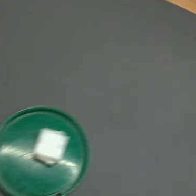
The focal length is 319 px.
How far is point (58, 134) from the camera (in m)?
0.301
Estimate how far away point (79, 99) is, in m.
0.326
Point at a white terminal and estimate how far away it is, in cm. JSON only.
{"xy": [51, 145], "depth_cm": 29.3}
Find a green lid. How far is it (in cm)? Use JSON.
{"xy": [17, 182], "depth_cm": 27.4}
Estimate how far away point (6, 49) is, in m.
0.327
